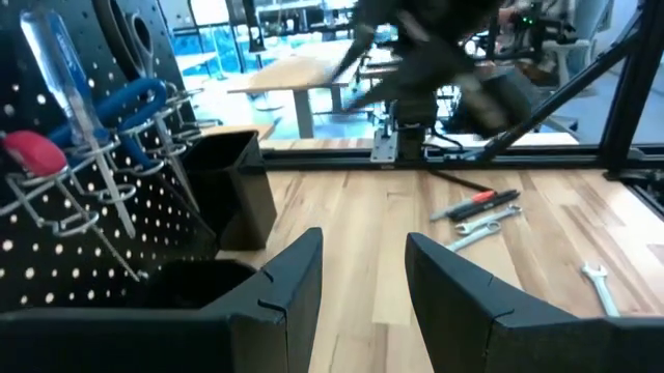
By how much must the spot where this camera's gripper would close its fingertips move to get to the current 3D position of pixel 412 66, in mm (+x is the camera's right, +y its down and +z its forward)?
(41, -100, 110)

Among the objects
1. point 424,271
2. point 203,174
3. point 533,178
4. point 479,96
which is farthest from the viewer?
point 533,178

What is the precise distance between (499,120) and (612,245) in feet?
1.24

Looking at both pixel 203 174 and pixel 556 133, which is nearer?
pixel 203 174

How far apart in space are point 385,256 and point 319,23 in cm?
362.6

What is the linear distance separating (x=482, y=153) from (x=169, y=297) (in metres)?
0.58

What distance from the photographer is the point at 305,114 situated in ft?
7.23

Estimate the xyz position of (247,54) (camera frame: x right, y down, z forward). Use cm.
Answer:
(-97.6, -150.8, 372.5)

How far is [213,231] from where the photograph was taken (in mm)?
425

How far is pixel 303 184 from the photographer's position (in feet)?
2.27

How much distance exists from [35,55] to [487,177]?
64.9 centimetres

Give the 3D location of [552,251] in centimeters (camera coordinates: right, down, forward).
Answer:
(29.8, 8.5, 45.7)

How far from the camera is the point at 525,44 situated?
1.88 meters

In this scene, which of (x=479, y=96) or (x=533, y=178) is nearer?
(x=479, y=96)

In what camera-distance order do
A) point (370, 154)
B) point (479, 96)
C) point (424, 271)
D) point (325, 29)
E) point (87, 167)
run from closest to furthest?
point (424, 271) → point (479, 96) → point (87, 167) → point (370, 154) → point (325, 29)

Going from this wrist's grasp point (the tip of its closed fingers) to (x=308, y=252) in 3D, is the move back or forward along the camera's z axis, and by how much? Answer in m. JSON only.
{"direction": "back", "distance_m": 0.024}

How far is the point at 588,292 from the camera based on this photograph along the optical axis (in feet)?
1.29

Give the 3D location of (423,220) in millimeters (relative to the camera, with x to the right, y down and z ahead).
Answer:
(145, 50, 548)

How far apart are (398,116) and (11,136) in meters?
0.54

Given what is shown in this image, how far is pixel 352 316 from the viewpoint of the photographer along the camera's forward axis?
0.40 meters

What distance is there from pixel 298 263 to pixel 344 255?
1.401 ft

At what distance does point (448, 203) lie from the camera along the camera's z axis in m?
0.58

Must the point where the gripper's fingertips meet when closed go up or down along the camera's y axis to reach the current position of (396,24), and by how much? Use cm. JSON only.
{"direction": "up", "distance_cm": 13.2}

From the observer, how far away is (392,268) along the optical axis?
46.3 centimetres

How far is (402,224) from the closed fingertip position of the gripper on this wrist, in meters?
0.45

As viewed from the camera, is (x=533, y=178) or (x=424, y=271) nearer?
(x=424, y=271)

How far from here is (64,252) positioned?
26.7 centimetres
